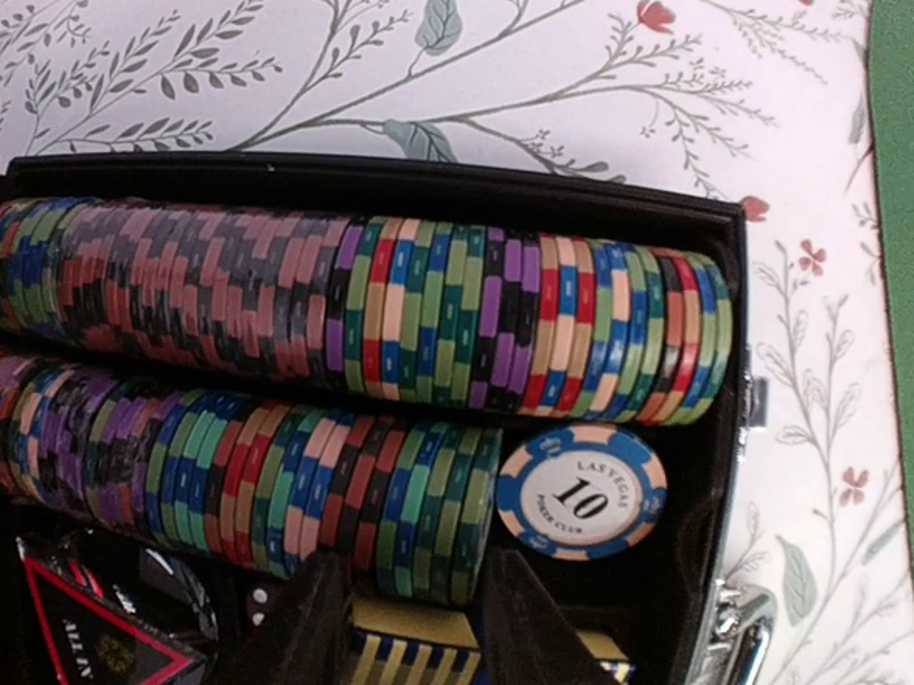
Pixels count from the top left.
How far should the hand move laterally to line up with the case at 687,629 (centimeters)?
From here, 6.1 cm to the right.

